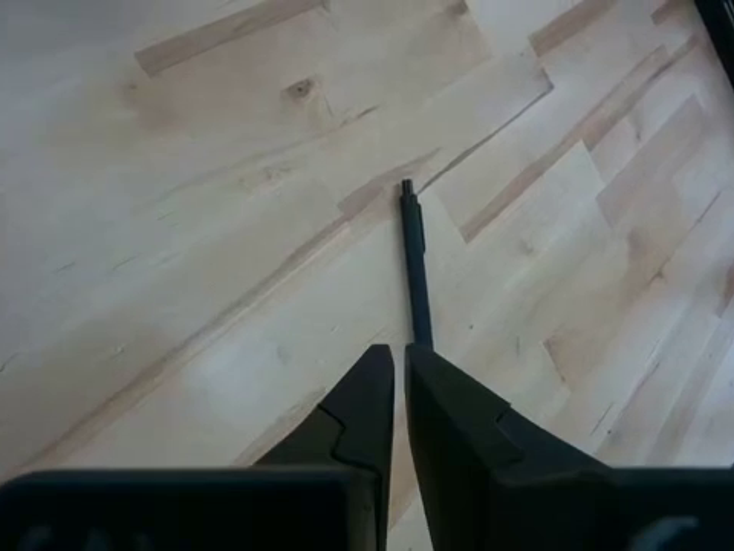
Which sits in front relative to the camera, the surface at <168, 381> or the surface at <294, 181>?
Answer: surface at <168, 381>
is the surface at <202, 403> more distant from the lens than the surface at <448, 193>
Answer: No.
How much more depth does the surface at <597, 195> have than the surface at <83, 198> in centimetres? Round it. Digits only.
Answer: 20
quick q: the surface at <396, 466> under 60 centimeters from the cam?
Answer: Yes.
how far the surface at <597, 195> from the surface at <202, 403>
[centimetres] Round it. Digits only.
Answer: 34
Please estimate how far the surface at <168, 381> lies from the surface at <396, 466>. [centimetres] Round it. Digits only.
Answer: 13
